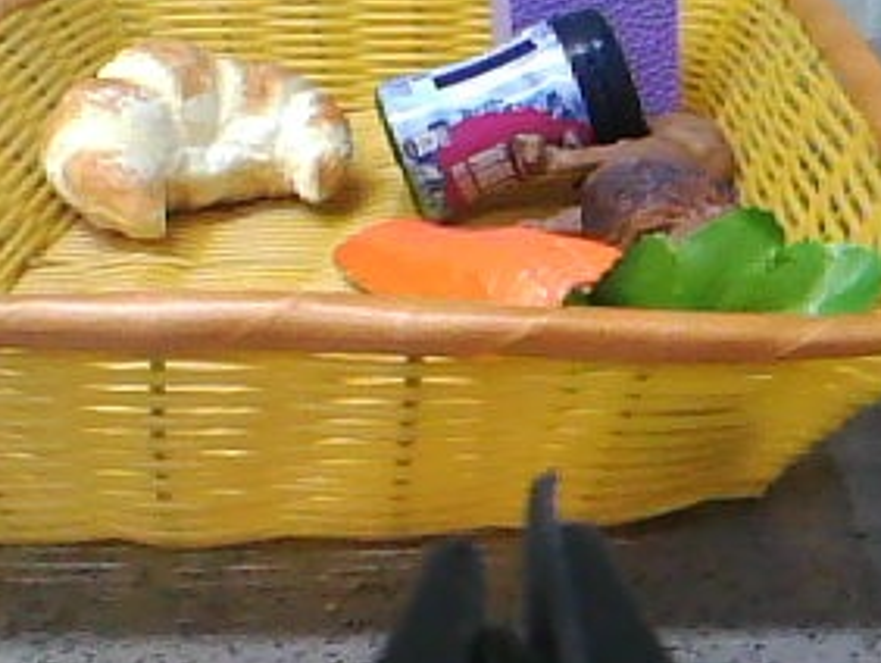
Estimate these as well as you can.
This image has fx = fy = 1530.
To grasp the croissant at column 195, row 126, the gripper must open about 5.4 cm.
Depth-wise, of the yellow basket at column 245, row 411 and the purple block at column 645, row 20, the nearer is the yellow basket.
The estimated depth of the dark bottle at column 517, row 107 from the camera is 47.5 cm.
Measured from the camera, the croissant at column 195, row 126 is 49.8 cm away.
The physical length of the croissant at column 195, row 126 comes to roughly 9.6 cm.
